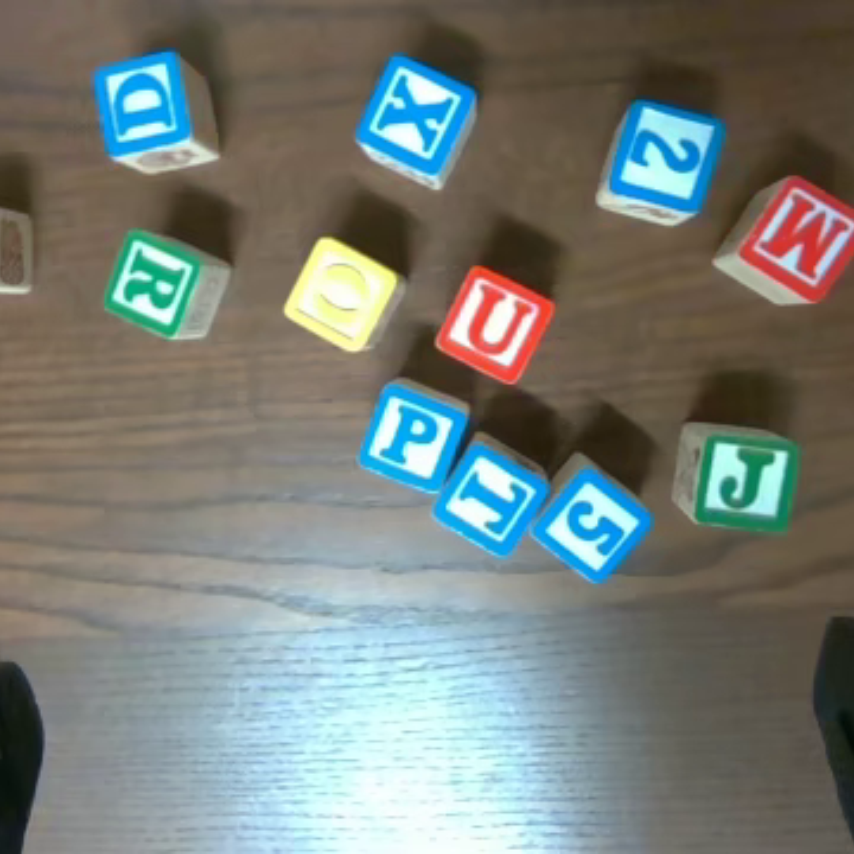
If this photo were mirrored horizontally, on which side of the green cube near (167, 283) would the gripper appear, left or right?
[a] right [b] left

b

Approaching the green cube near (167, 283) to sweep it apart from the yellow block near (347, 292): come at it from the left or right, in camera terms?
[a] right [b] left

a

